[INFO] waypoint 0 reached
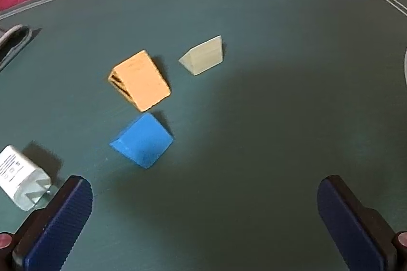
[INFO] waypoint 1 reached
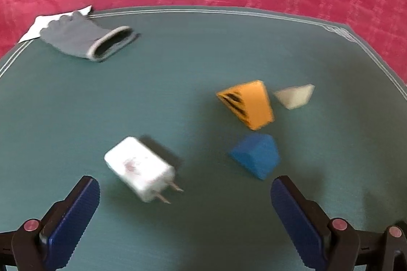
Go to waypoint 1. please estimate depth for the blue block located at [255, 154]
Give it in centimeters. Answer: 16.3 centimeters.
